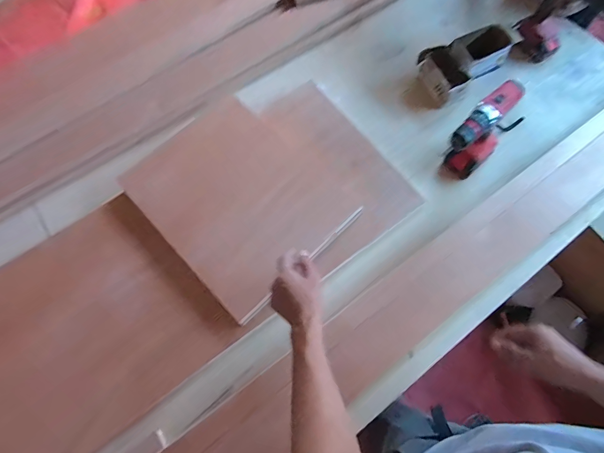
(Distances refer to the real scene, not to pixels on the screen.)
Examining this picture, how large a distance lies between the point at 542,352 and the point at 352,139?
591 mm

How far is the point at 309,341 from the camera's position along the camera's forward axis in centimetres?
56.7

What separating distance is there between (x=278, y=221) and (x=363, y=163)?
0.825 ft

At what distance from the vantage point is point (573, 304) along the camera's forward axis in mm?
1224

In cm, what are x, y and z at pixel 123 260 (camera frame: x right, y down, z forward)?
(-41.7, 7.9, 87.5)

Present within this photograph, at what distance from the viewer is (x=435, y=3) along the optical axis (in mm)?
1016

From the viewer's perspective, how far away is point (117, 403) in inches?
32.25

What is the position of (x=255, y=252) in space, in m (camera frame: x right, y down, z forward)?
(-0.094, 0.054, 0.744)

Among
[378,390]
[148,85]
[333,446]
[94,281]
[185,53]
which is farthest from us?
[185,53]

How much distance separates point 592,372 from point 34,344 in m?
1.011

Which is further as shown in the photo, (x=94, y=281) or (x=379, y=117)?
(x=379, y=117)

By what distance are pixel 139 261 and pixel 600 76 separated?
130.4 centimetres

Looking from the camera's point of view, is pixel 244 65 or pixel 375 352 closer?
pixel 375 352

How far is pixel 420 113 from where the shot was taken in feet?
2.958

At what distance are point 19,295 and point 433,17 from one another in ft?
4.067

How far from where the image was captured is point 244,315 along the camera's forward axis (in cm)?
72.7

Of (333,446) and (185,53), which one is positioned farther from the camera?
(185,53)

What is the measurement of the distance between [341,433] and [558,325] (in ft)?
3.837

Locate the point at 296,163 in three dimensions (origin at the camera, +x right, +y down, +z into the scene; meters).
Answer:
(-0.010, -0.149, 0.832)

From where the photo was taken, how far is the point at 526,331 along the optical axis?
1.808ft

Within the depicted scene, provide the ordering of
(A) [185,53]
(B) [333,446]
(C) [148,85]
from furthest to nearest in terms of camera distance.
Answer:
(A) [185,53]
(C) [148,85]
(B) [333,446]

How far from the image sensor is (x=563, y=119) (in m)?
0.860

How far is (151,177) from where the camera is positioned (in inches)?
31.79
